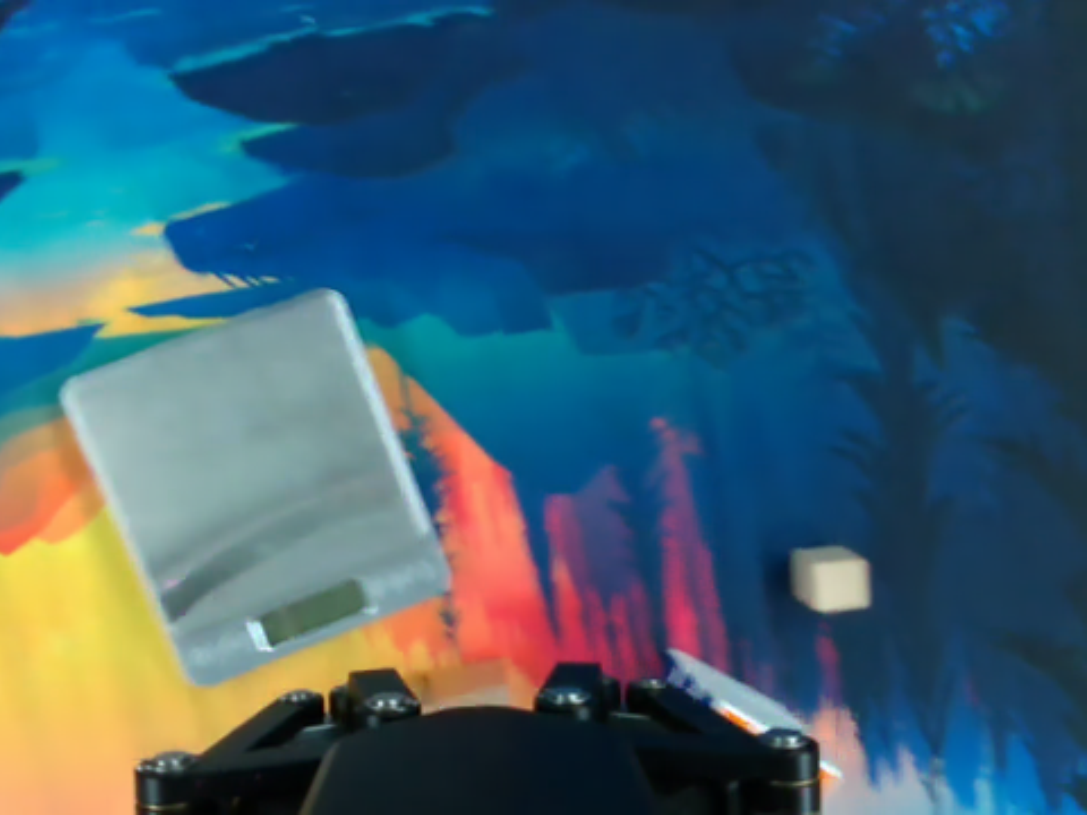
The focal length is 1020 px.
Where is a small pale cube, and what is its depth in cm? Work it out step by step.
Pixel: (829, 569)
Edge pixels: (791, 579), (868, 579)
Size in the image = 868 − 791 = 77 px
Actual size ≈ 2.9 cm
Depth = focal length × actual size ÷ size in the image = 1020 × 2.9 ÷ 77 = 38.4 cm
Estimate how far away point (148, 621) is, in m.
0.40
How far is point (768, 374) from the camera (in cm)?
40.8
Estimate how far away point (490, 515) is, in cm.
40.6
